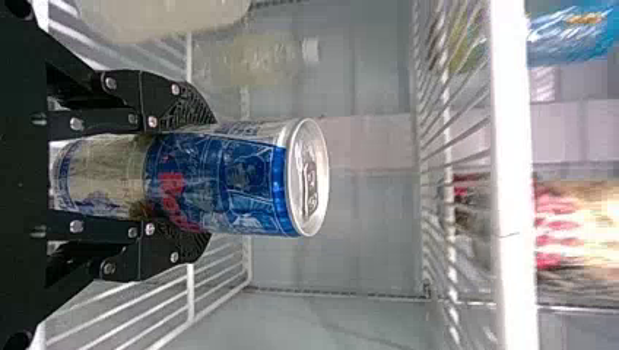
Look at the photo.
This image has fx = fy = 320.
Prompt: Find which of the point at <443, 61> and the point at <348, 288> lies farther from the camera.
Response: point at <348, 288>

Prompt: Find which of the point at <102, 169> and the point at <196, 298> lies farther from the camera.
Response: point at <196, 298>

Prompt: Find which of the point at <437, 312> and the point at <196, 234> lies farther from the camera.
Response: point at <437, 312>

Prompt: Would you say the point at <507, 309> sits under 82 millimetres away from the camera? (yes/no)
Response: no

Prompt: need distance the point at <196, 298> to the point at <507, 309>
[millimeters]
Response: 401

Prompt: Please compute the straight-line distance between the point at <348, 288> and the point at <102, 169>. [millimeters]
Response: 432

